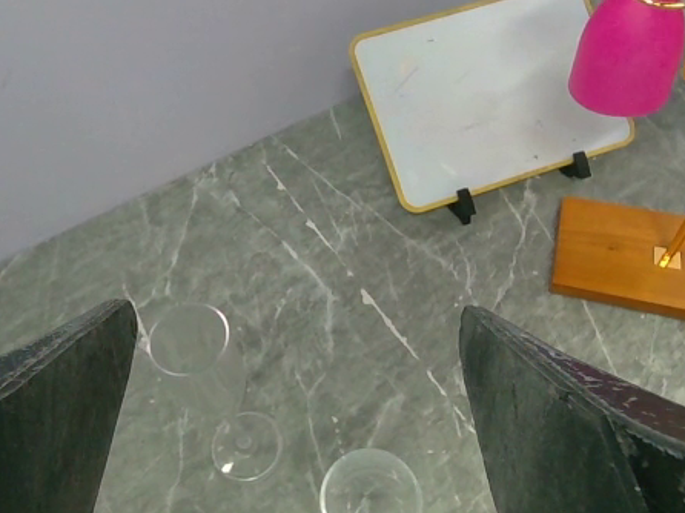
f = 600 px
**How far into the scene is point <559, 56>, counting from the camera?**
71.6 cm

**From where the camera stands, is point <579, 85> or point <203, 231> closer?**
point <579, 85>

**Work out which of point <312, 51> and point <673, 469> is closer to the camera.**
point <673, 469>

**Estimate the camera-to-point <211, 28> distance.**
64.1 cm

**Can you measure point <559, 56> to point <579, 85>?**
21.0 cm

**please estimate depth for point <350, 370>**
59.1 cm

